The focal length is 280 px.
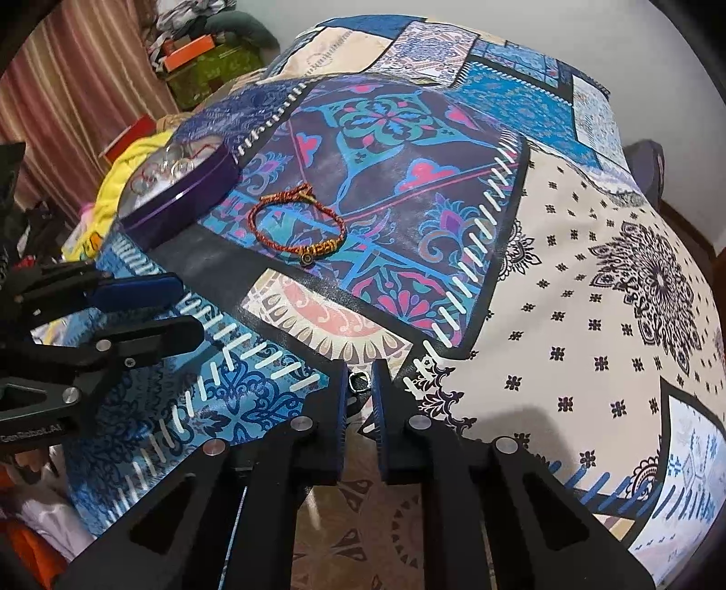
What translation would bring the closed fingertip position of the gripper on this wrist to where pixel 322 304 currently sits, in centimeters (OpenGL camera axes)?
(-1.6, 3.4, -0.7)

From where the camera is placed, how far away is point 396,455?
0.069 meters

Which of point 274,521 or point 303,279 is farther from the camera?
point 303,279

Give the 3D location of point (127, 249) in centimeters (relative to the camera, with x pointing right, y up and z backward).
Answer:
(-17.5, 3.9, -16.3)

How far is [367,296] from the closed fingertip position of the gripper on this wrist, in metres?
0.040

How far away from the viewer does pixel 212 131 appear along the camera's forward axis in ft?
0.742

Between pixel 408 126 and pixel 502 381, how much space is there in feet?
0.565

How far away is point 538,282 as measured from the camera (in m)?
0.120

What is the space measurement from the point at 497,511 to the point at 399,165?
0.586ft

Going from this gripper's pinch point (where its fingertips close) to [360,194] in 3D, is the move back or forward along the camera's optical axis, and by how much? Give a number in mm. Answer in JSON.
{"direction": "forward", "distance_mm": 37}

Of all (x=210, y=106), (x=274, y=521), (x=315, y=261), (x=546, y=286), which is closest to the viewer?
(x=274, y=521)

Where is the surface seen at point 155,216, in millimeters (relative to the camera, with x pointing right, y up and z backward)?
(-131, 56, -146)

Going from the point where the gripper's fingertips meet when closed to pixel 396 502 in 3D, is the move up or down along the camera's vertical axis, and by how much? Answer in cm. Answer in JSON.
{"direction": "down", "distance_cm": 3.5}

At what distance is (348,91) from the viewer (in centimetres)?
19.9

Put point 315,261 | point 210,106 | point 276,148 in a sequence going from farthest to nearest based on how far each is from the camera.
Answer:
point 210,106, point 276,148, point 315,261

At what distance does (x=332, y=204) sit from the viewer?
0.554 feet

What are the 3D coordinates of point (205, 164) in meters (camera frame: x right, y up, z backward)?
(-0.099, 0.090, -0.153)

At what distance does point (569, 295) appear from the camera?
10.3cm

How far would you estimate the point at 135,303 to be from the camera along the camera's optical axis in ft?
0.393

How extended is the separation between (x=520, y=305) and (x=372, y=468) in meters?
0.097

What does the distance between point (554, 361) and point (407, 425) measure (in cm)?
6.3

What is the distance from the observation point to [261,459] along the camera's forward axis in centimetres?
6.3

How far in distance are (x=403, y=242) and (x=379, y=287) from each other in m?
0.034

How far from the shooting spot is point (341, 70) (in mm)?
401

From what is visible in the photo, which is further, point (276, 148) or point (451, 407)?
point (276, 148)

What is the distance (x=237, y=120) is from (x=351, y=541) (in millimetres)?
334

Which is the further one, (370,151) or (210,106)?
(210,106)
